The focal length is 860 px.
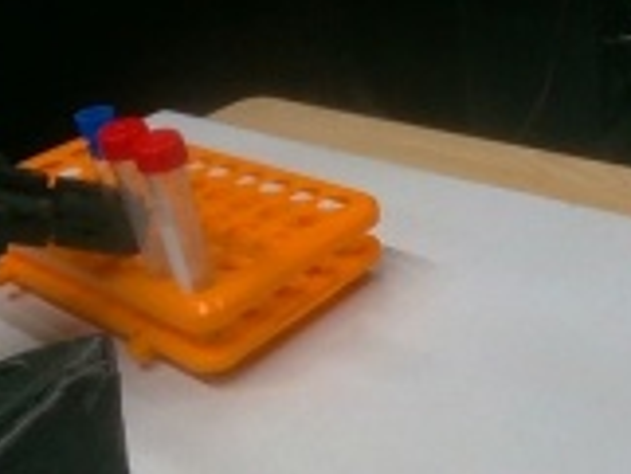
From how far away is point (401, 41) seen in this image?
1.779 metres

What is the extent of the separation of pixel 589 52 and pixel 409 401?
1434mm

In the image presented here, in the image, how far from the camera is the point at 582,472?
12.20 inches

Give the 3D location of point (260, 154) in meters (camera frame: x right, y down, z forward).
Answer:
(-0.037, -0.058, 0.638)

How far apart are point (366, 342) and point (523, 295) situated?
8.4 cm

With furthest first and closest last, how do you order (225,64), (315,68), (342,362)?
(315,68) > (225,64) > (342,362)

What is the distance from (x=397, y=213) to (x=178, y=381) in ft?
0.591

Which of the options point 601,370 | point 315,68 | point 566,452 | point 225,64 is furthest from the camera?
point 315,68

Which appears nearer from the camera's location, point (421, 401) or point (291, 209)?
point (421, 401)

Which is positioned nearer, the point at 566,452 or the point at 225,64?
the point at 566,452

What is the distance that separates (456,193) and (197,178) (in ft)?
0.516

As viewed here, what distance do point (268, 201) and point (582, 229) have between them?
175 mm

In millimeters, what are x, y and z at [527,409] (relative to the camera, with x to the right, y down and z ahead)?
(90, 73, 349)

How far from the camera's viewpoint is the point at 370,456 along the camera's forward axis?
1.126ft

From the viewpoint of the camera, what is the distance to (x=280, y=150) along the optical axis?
25.16 inches

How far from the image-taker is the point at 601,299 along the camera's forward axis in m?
0.406

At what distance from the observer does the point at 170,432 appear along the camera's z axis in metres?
0.383

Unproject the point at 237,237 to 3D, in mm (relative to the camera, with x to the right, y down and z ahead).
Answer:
(-36, 1, 431)

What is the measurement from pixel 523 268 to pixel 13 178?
24.7 centimetres

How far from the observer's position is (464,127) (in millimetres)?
1788

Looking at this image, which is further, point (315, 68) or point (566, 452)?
point (315, 68)

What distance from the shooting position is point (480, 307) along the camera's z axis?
0.422 meters

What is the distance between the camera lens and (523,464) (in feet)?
1.052
